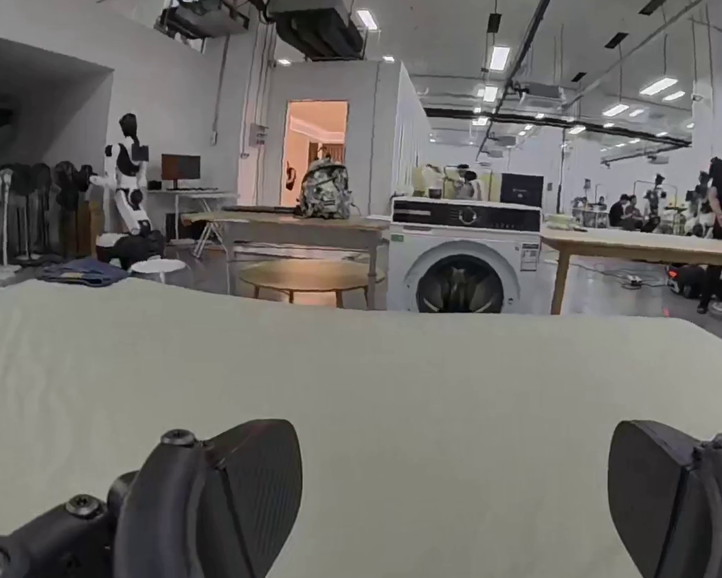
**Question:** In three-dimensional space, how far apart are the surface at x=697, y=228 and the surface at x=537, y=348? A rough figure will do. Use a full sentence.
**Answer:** The surface at x=537, y=348 lies at a distance from the surface at x=697, y=228 of about 14 ft.

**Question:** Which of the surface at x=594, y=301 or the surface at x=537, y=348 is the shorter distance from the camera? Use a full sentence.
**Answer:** Measured from the camera, the closer of the surface at x=594, y=301 and the surface at x=537, y=348 is the surface at x=537, y=348.

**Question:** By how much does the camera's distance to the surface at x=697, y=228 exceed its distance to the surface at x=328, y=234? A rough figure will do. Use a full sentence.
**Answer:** With the surface at x=328, y=234 set to zero depth, the surface at x=697, y=228 sits at 5 ft.

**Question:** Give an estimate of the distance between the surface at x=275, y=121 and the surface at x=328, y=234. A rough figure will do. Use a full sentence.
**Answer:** The distance from the surface at x=275, y=121 to the surface at x=328, y=234 is 19 ft.

